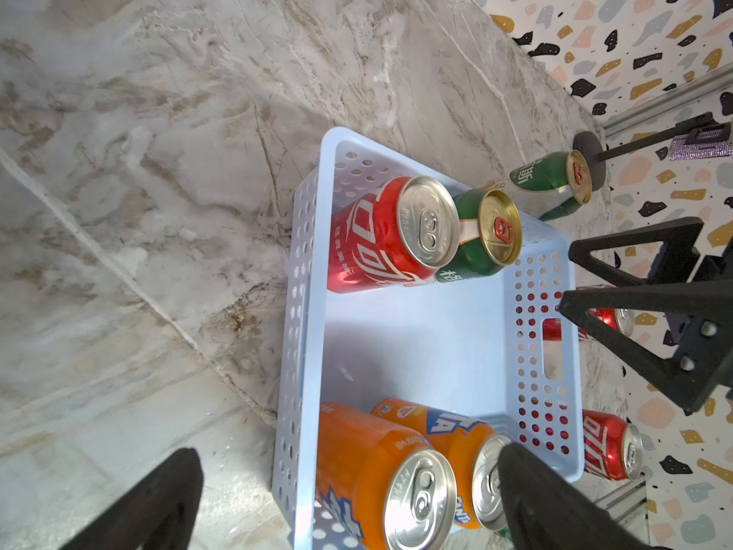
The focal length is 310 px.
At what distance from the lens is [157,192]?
0.205 m

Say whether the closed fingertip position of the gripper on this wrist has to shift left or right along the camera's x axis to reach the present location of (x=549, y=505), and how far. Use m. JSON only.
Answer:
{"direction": "right", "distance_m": 0.047}

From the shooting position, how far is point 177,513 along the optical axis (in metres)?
0.077

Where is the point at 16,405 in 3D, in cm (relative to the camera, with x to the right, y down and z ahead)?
(-19.0, 6.6, 15.3)

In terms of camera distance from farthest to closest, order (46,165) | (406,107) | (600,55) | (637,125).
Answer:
(637,125) > (600,55) > (406,107) > (46,165)

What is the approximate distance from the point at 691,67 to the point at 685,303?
728 mm

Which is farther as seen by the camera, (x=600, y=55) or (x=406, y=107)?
(x=600, y=55)

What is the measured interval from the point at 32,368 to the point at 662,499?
3.193ft

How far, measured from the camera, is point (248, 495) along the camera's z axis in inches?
8.46

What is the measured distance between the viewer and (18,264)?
0.160 metres

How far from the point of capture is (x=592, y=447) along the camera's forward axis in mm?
340

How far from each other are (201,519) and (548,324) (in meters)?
0.386

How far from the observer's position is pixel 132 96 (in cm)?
20.3

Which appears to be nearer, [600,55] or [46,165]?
[46,165]

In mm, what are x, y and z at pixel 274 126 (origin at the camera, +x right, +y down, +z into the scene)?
(-79, -117, 262)

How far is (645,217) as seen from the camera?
2.385ft

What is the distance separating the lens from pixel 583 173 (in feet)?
1.126

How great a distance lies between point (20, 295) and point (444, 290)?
34.4cm

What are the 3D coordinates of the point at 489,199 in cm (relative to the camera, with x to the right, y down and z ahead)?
(9.0, -5.2, 23.6)

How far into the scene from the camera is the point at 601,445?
336 millimetres

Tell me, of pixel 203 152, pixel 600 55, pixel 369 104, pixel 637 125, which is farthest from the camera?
pixel 637 125

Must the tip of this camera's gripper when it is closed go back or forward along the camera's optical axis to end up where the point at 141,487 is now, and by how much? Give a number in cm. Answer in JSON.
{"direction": "back", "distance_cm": 2.2}

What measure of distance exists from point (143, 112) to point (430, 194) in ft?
0.660

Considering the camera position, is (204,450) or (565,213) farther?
(565,213)

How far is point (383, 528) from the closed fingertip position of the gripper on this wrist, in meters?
0.086

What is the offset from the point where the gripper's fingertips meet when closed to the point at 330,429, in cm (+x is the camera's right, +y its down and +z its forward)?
(-2.0, 4.6, 11.5)

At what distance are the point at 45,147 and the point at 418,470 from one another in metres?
0.277
